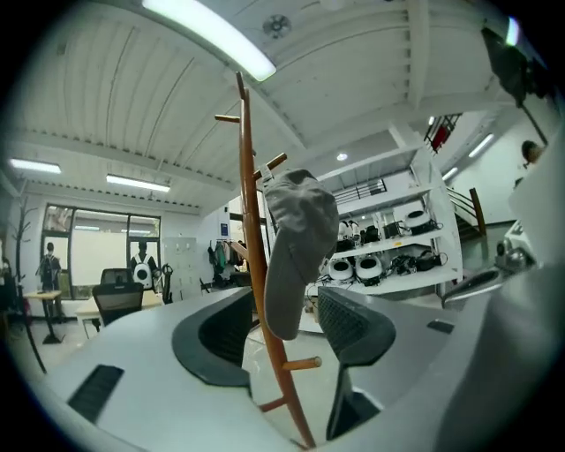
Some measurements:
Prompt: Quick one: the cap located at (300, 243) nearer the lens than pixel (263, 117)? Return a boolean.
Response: true

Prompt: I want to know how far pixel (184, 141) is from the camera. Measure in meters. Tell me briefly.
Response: Approximately 1.49 m.

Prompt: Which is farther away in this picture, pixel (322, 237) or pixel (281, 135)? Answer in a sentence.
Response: That's pixel (281, 135).

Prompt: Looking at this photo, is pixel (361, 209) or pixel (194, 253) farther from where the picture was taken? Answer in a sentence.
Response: The more distant is pixel (194, 253).

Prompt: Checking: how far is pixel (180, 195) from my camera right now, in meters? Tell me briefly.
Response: Around 2.94 m.

